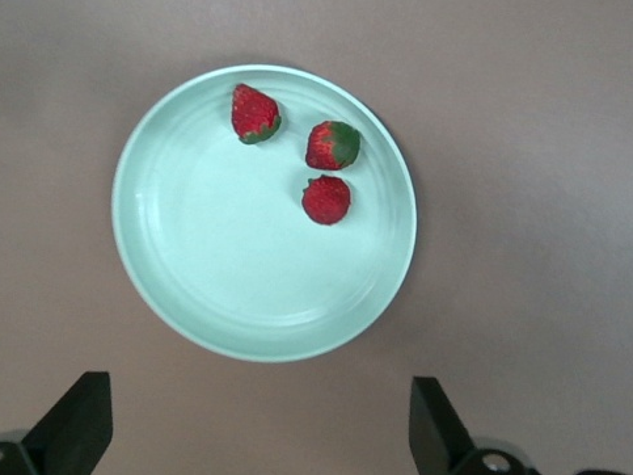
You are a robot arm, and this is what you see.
> State the lateral offset of the plate at x=211, y=286 with respect to the gripper tips.
4.9 cm left.
> Going 40 cm along the direction the fingers point: short of the plate at x=211, y=286 still? Yes or no?
No.
